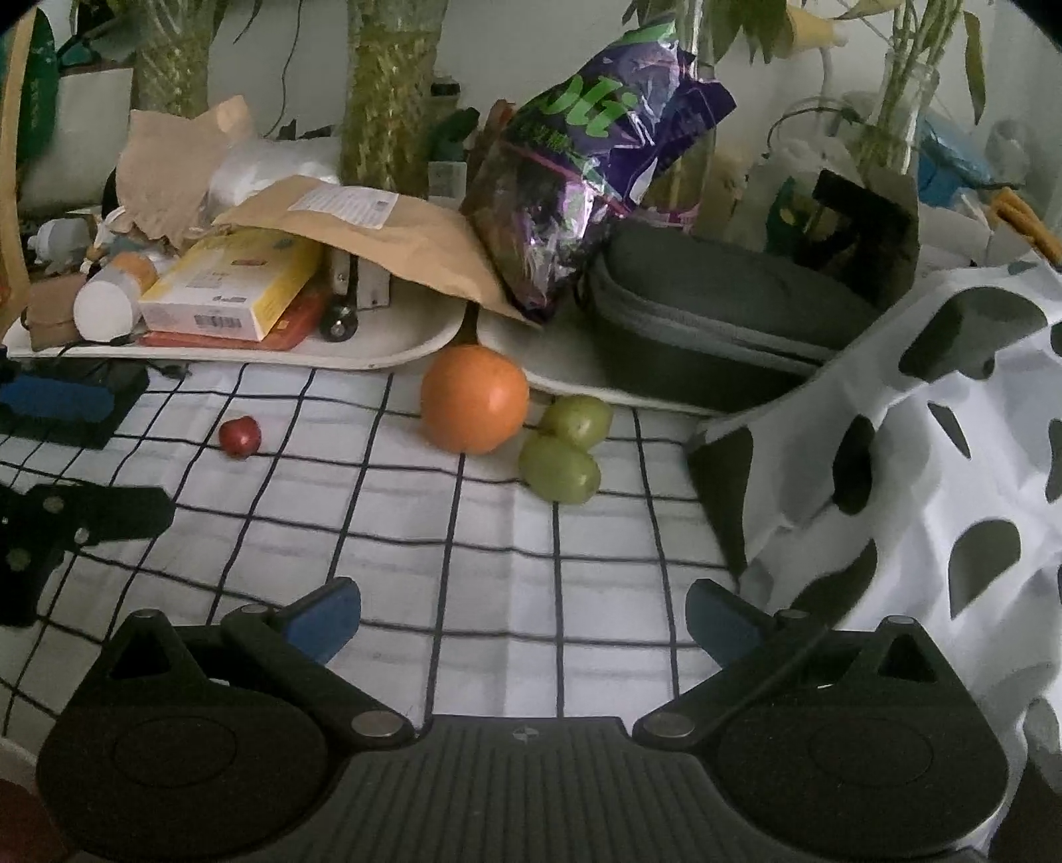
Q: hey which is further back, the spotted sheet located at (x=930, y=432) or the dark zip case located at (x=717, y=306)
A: the dark zip case
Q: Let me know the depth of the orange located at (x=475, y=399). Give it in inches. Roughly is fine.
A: about 9 in
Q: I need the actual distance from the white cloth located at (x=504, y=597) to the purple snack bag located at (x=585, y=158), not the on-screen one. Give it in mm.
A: about 244 mm
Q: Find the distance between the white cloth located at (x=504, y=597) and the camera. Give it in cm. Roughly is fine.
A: about 19 cm
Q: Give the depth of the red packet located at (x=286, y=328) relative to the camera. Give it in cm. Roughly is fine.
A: about 29 cm
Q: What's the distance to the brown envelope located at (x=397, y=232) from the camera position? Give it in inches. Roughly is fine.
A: about 10 in
